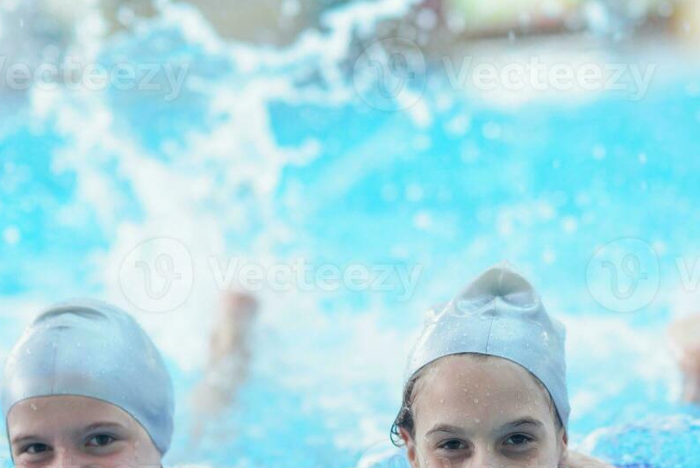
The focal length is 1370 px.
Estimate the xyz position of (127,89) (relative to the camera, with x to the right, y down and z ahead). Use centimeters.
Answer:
(-176, -114, 1114)

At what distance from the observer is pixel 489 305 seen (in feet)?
11.5

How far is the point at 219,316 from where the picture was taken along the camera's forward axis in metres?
6.69

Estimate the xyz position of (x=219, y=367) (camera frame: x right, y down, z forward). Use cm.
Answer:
(-61, 63, 648)

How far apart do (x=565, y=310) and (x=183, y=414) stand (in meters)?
2.25

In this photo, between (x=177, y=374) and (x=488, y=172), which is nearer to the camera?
(x=177, y=374)

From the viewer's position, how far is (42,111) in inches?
474

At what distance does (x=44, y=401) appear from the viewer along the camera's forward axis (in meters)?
3.61

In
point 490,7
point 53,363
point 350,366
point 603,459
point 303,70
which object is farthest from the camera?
point 490,7

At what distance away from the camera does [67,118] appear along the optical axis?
11532 millimetres

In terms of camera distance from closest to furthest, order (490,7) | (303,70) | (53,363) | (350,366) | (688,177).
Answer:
(53,363)
(350,366)
(688,177)
(303,70)
(490,7)

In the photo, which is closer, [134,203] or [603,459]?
[603,459]

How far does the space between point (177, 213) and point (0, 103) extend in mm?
5098

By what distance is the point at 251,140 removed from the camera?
32.9ft

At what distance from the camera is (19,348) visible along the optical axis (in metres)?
3.72

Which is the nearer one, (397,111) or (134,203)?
(134,203)

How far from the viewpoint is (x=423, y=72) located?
13745mm

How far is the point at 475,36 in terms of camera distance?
59.8 ft

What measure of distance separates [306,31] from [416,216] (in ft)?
25.5

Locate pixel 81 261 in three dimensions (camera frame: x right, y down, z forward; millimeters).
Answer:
(-1724, 179, 8987)

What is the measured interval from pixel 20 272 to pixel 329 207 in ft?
6.78

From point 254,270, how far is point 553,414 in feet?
15.9

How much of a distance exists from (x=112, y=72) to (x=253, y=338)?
5.51 m
